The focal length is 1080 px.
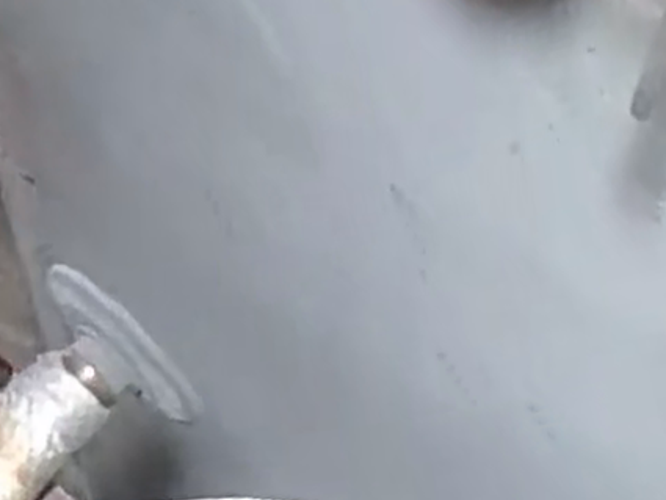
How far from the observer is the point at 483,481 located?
72.7 centimetres

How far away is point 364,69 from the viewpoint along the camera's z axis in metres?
0.63

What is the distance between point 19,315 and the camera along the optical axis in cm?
168.2

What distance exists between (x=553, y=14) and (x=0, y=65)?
556 mm

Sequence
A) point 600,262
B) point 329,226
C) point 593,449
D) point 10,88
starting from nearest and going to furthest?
point 600,262
point 593,449
point 329,226
point 10,88

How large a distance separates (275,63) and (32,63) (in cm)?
29.1

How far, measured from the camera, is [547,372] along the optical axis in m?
0.66

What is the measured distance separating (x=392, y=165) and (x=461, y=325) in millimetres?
116

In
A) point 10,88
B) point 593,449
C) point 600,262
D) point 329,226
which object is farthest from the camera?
point 10,88

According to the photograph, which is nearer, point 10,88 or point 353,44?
point 353,44

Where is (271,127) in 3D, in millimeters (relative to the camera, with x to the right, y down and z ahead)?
(-41, -82, 729)

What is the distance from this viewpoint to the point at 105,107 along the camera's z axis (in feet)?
2.90

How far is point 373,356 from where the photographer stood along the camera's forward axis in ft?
2.50

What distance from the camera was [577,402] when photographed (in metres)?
0.66

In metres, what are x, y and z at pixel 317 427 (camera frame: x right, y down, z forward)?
(-0.010, 0.129, 0.819)

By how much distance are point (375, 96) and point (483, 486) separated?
0.898 ft

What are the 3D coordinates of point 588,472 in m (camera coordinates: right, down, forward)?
(0.159, 0.137, 0.674)

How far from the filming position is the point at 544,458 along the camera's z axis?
2.266 feet

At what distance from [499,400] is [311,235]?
172 millimetres

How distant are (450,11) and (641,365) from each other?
0.754 ft

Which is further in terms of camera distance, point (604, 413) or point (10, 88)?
point (10, 88)

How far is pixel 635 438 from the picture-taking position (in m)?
0.64
